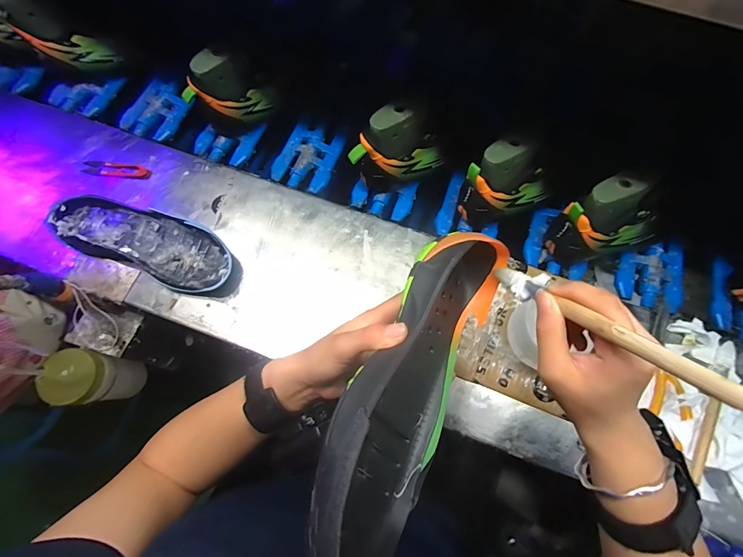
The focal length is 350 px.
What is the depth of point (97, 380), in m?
0.491
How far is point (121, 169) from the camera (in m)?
0.515
